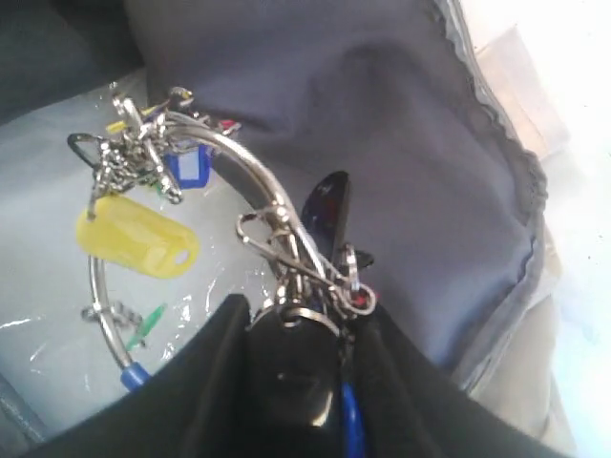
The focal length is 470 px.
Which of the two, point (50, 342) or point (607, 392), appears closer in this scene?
point (50, 342)

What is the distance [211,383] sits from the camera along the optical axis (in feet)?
0.238

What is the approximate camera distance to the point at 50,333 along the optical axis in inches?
10.13

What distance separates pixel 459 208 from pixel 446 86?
0.251 feet

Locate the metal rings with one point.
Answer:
[250,171]

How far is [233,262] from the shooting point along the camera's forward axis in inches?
11.49

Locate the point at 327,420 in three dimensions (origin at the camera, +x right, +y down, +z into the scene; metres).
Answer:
(0.003, 0.031, 0.068)

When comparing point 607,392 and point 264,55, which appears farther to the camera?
point 607,392

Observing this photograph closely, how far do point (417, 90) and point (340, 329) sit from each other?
8.26 inches

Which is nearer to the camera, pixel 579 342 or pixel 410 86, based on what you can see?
pixel 410 86

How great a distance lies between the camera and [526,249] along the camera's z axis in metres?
0.276

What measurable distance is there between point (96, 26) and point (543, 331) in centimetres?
29.7

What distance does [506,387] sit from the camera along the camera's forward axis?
0.262 metres

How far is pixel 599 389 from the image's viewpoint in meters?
0.389

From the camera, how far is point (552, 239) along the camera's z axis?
1.279 feet

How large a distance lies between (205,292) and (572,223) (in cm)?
30.5

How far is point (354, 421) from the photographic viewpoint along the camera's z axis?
6.9 cm

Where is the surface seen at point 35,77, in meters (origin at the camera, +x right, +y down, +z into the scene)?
(-0.126, -0.061, 0.224)
